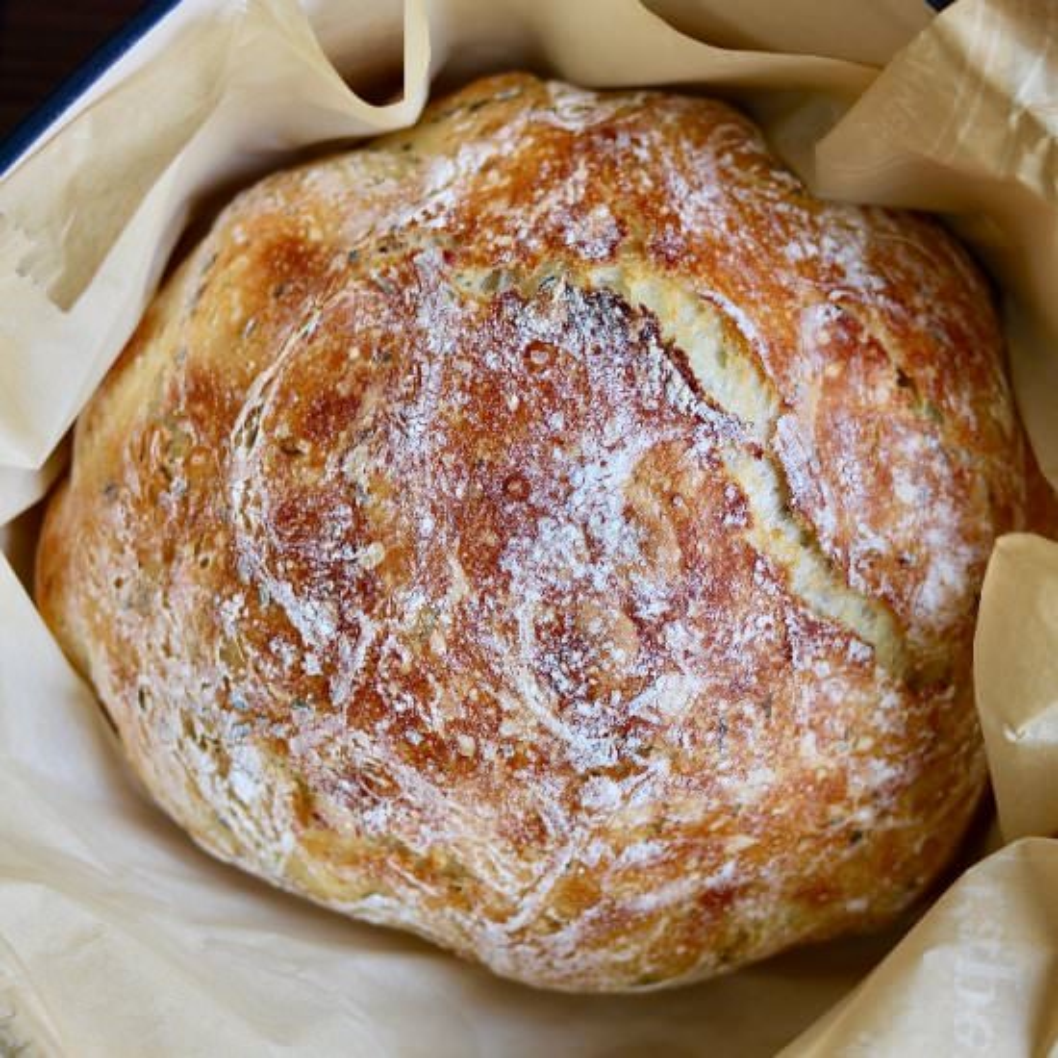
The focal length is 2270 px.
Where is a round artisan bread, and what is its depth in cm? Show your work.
Location: (553, 537)
Endpoints: (68, 483), (976, 591)
Size in the image = √((976 − 68)² + (591 − 483)²) = 914 px
Actual size ≈ 20.5 cm
Distance from the camera = focal length × actual size ÷ size in the image = 2270 × 20.5 ÷ 914 = 50.9 cm
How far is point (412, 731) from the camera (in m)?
0.506
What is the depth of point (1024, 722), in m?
0.486
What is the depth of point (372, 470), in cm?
50.5
